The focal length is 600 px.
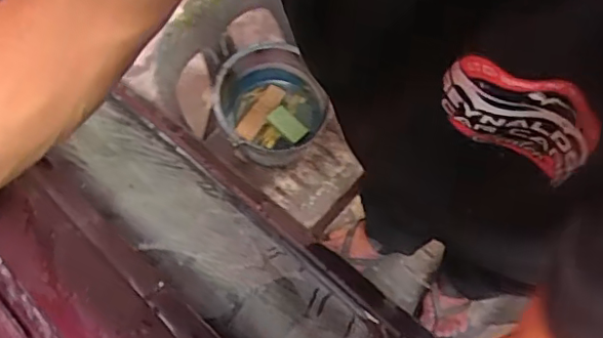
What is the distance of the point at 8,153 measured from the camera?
367 mm

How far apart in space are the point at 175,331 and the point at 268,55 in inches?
42.86

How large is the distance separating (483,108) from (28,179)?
1.074ft

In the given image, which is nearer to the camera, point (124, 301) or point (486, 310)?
point (124, 301)

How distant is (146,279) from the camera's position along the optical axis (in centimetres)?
42.4

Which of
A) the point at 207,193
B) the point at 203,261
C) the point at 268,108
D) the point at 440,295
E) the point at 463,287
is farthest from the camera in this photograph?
the point at 268,108

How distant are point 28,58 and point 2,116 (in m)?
0.037

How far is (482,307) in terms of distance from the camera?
1.422m

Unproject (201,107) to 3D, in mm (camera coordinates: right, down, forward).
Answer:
(-324, -201, 1934)

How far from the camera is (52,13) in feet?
1.174

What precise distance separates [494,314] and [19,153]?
1.266 meters

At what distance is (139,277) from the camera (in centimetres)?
42.1

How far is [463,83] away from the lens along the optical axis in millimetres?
258

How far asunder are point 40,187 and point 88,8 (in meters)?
0.148

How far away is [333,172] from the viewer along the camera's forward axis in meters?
1.536

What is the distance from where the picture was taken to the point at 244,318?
20.65 inches

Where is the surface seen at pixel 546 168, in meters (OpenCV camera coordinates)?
(0.111, 0.000, 0.272)

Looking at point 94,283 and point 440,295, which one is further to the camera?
point 440,295

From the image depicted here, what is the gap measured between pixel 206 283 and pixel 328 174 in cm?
102.9

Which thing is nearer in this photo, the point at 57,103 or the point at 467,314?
the point at 57,103

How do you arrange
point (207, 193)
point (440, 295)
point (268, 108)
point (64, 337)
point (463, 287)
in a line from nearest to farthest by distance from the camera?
1. point (64, 337)
2. point (207, 193)
3. point (463, 287)
4. point (440, 295)
5. point (268, 108)

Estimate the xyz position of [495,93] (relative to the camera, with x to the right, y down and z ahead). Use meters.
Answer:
(0.078, -0.030, 0.241)

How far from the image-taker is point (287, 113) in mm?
1484
